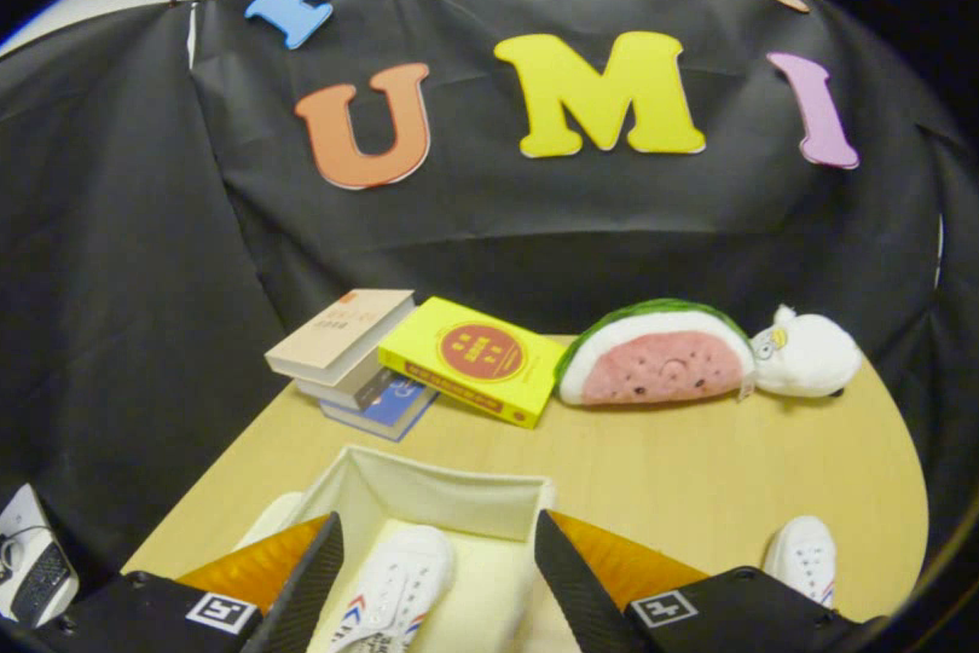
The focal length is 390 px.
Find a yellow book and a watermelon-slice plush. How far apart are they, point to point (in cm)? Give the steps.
Yellow book: at (474, 360), depth ≈ 56.0 cm
Watermelon-slice plush: at (656, 356), depth ≈ 45.8 cm
Offset in the image plane ≈ 23.5 cm
Depth offset = 56.0 - 45.8 = 10.2 cm
Total distance = √(offset in the image plane² + depth offset²) = √(23.5² + 10.2²) = 25.6 cm
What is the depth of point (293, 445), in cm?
57.4
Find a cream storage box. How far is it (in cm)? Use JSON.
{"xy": [438, 492], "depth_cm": 31.7}
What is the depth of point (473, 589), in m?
0.306
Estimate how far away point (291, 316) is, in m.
1.010
